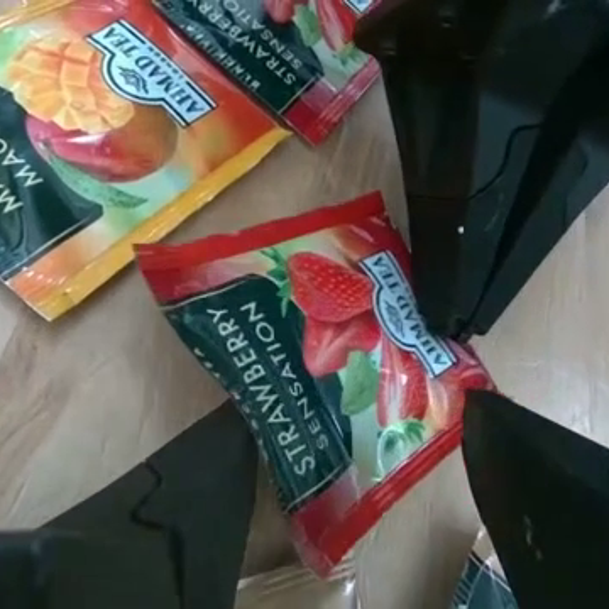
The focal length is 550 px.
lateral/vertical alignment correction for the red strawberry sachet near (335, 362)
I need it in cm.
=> Slide 0.4 cm to the left and 0.8 cm up.
